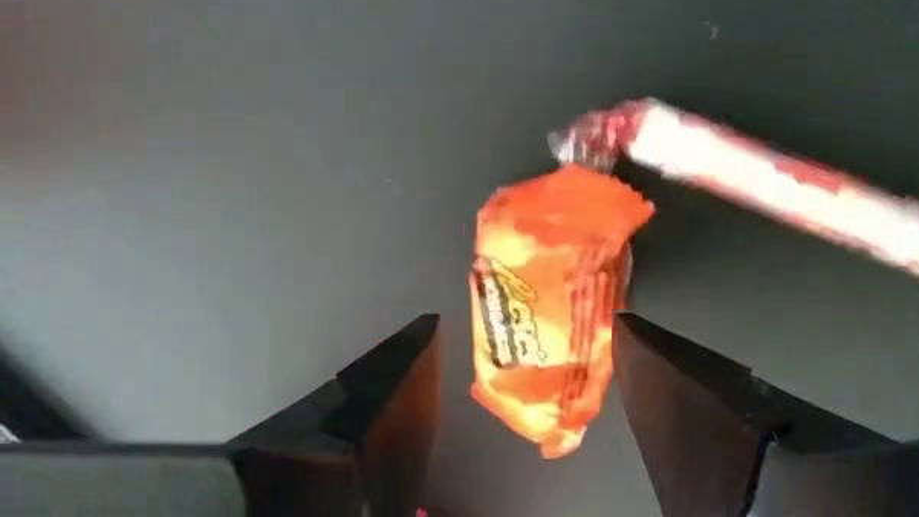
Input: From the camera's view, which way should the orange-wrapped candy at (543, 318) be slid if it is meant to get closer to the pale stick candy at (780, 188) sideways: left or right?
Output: right
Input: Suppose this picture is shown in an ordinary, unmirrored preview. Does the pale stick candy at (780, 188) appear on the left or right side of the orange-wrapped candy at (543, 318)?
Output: right
